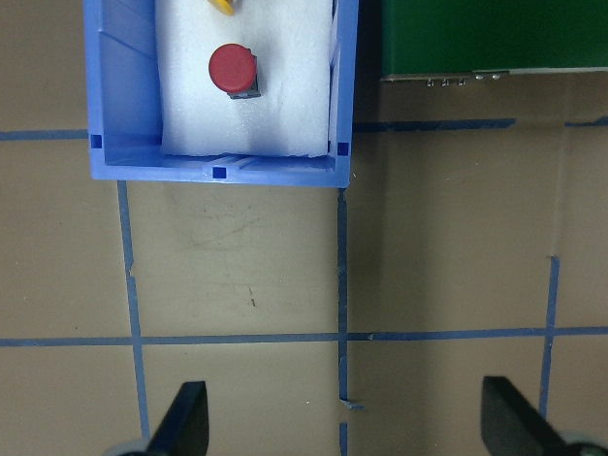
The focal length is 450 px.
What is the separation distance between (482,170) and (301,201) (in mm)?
199

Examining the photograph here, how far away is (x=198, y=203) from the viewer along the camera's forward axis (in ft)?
1.62

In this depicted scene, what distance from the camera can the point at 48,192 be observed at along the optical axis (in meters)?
0.49

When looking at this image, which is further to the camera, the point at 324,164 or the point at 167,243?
the point at 167,243

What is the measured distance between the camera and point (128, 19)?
1.231 ft

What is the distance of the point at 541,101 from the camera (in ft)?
1.54

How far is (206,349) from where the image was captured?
1.736 ft

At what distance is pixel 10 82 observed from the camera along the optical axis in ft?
1.54

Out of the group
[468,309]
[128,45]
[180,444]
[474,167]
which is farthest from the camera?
[468,309]

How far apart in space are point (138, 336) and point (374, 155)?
341 mm

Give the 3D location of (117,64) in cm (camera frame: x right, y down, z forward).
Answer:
(-15.0, -13.2, 36.3)

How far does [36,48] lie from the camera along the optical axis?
1.521 feet

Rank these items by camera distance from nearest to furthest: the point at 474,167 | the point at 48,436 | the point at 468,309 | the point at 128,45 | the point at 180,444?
the point at 180,444
the point at 128,45
the point at 474,167
the point at 468,309
the point at 48,436

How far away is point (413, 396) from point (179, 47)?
463 mm

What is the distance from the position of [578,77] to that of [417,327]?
12.50 inches

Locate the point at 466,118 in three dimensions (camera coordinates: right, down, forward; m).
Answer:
(0.172, -0.115, 0.474)

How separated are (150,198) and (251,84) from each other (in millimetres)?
196

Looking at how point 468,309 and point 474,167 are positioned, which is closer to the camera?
point 474,167

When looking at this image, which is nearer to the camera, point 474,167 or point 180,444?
point 180,444

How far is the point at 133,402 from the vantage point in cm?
54.3

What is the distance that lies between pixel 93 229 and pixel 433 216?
0.38 metres

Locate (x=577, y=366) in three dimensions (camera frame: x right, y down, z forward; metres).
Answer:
(0.324, 0.164, 0.529)

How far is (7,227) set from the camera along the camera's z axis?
0.50 metres
